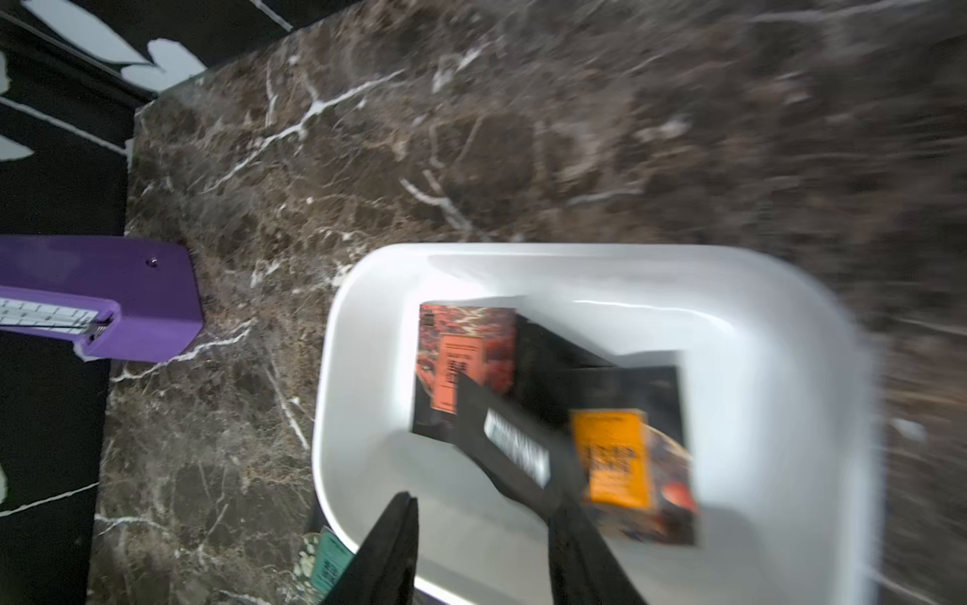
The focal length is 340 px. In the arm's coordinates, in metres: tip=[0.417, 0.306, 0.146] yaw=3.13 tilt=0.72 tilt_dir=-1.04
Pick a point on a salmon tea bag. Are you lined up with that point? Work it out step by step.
Salmon tea bag: pixel (464, 356)
Going straight down, the gripper lands at: (545, 443)
Gap right in the image ≈ -0.062 m
Gap up in the image ≈ 0.039 m
Image right, in the arm's axes = (cos(yaw), sin(yaw)) = (cos(3.13), sin(3.13)) = (-1.000, 0.012)
Image up, in the arm's axes = (-sin(yaw), cos(yaw)) = (-0.012, -1.000)
Move = gap right × image right + gap up × image up = -0.062 × (-1.000, 0.012) + 0.039 × (-0.012, -1.000) = (0.062, -0.040) m
Goal = tip + move = (0.417, 0.306) + (0.062, -0.040) = (0.479, 0.266) m
Length of the move = √(0.062² + (-0.040)²) = 0.074 m
Lined up (within 0.02 m)? 0.074 ≥ 0.02, so no
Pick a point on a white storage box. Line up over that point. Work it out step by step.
White storage box: pixel (366, 293)
Going straight down, the gripper lands at: (545, 443)
Gap right in the image ≈ -0.109 m
Gap up in the image ≈ 0.075 m
Image right, in the arm's axes = (cos(yaw), sin(yaw)) = (cos(3.13), sin(3.13)) = (-1.000, 0.012)
Image up, in the arm's axes = (-sin(yaw), cos(yaw)) = (-0.012, -1.000)
Move = gap right × image right + gap up × image up = -0.109 × (-1.000, 0.012) + 0.075 × (-0.012, -1.000) = (0.108, -0.076) m
Goal = tip + move = (0.417, 0.306) + (0.108, -0.076) = (0.525, 0.230) m
Length of the move = √(0.108² + (-0.076)²) = 0.132 m
Already lined up (within 0.02 m)? 0.132 ≥ 0.02, so no
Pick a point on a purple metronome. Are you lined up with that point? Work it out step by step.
Purple metronome: pixel (105, 293)
Going straight down, the gripper lands at: (545, 443)
Gap right in the image ≈ -0.394 m
Gap up in the image ≈ 0.090 m
Image right, in the arm's axes = (cos(yaw), sin(yaw)) = (cos(3.13), sin(3.13)) = (-1.000, 0.012)
Image up, in the arm's axes = (-sin(yaw), cos(yaw)) = (-0.012, -1.000)
Move = gap right × image right + gap up × image up = -0.394 × (-1.000, 0.012) + 0.090 × (-0.012, -1.000) = (0.393, -0.095) m
Goal = tip + move = (0.417, 0.306) + (0.393, -0.095) = (0.810, 0.211) m
Length of the move = √(0.393² + (-0.095)²) = 0.404 m
Lined up (within 0.02 m)? 0.404 ≥ 0.02, so no
